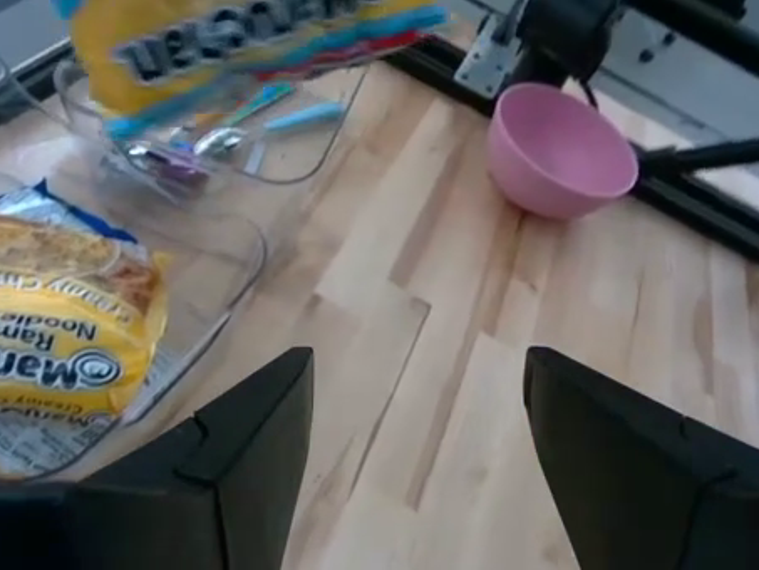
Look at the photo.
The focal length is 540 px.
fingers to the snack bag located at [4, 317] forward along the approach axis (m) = 0.119
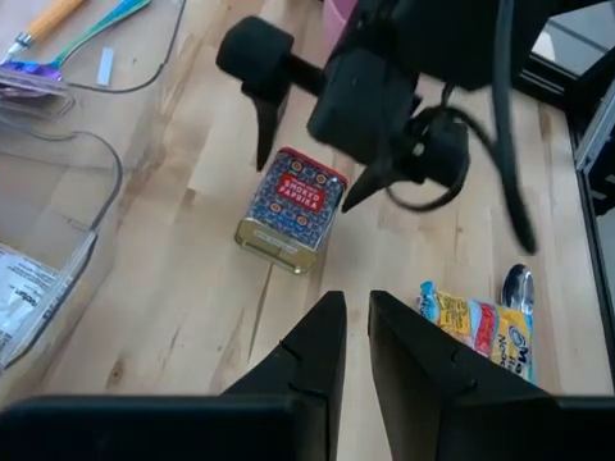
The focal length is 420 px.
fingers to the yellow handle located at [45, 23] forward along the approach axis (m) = 0.312
